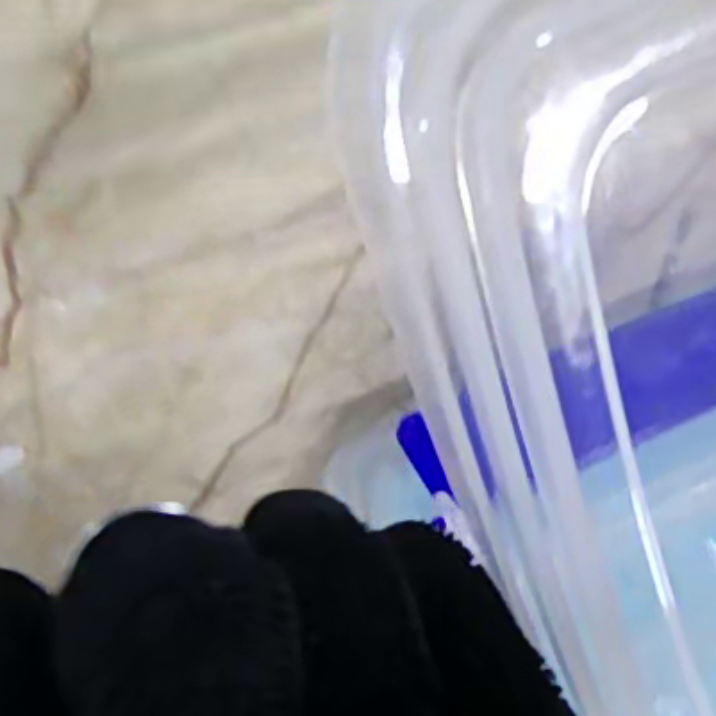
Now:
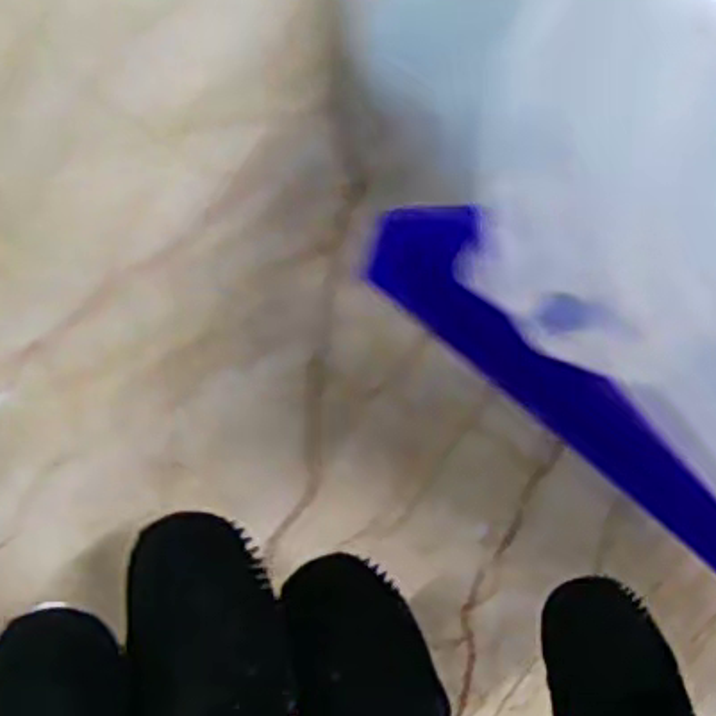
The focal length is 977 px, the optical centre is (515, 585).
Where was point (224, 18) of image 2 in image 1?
[337, 108]
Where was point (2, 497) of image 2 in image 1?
[76, 362]
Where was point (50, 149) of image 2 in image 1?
[200, 155]
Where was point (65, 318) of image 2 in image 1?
[165, 259]
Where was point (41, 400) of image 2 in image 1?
[128, 307]
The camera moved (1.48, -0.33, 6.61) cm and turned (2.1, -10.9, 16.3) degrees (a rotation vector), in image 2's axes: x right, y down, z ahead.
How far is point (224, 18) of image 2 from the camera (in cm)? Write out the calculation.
In image 1: (337, 108)
Lens distortion: small
Without the rotation = (337, 108) rotated by (-2.1, 10.9, -16.3) degrees = (408, 204)
Parallax in y = 204 - 18 = 186 px
Pixels from centre = 204 - 585 = -381 px
Depth = (focal length * move down - pixels from centre * move ahead) / parallax = (977 * (-0.33) - (-381) * 6.61) / 186 = (-322.41 - (-2518.41)) / 186 = 2196 / 186 = 11.8 cm
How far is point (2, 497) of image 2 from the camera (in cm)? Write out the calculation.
In image 1: (76, 362)
Lens distortion: small
Without the rotation = (76, 362) rotated by (-2.1, 10.9, -16.3) degrees = (248, 510)
Parallax in x = 248 - 2 = 246 px
Pixels from centre = 248 - 515 = -267 px
Depth = (focal length * move right - pixels from centre * move ahead) / parallax = (977 * 1.48 - (-267) * 6.61) / 246 = (1445.96 - (-1764.87)) / 246 = 3210.83 / 246 = 13.1 cm
